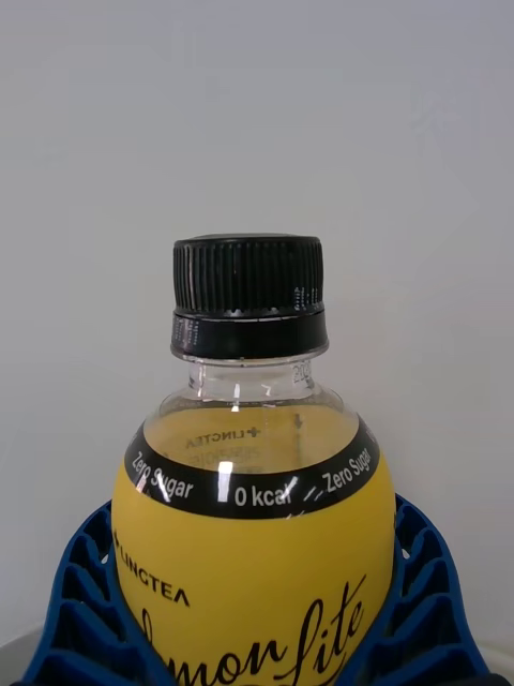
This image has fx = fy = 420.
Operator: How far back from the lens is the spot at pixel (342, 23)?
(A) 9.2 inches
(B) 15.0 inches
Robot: (A)
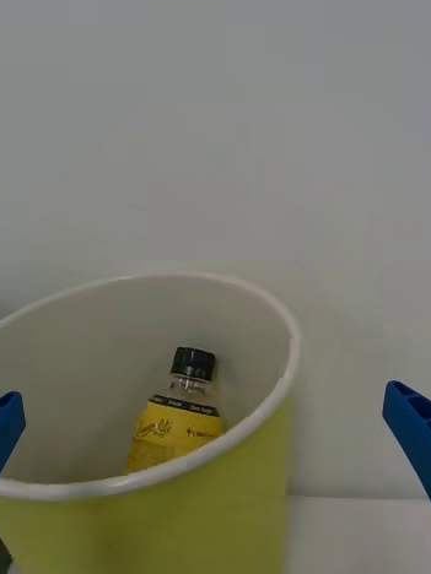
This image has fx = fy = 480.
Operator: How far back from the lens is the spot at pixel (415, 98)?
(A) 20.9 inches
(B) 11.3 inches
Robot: (B)
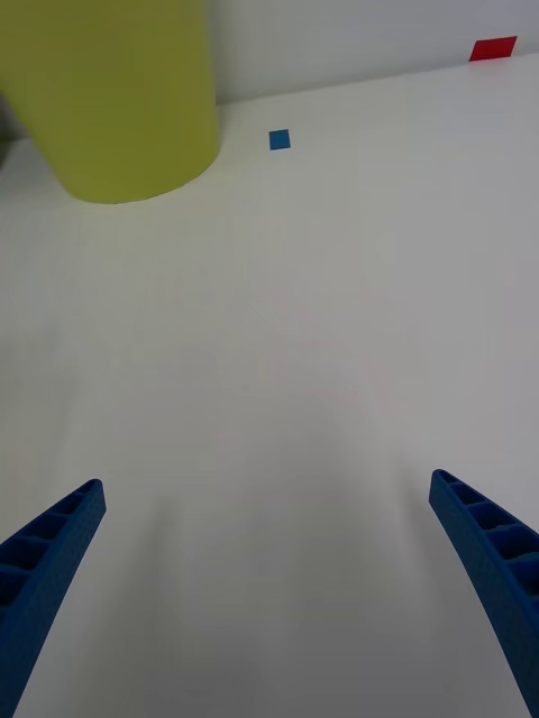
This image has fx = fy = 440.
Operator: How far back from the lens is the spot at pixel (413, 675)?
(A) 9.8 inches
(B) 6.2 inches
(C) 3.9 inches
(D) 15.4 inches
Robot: (B)
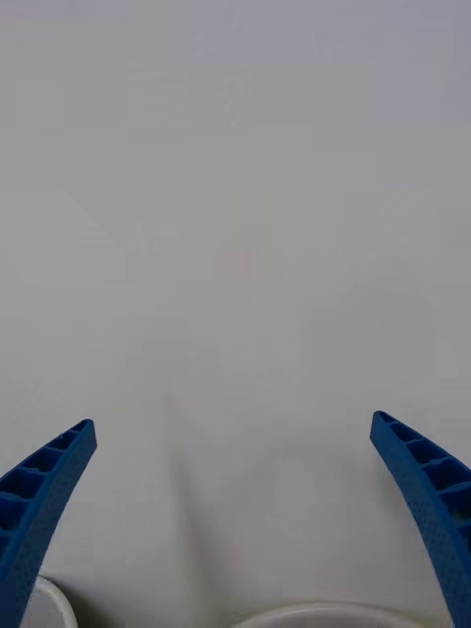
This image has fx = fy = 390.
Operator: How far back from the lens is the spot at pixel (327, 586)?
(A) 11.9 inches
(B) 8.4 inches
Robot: (B)
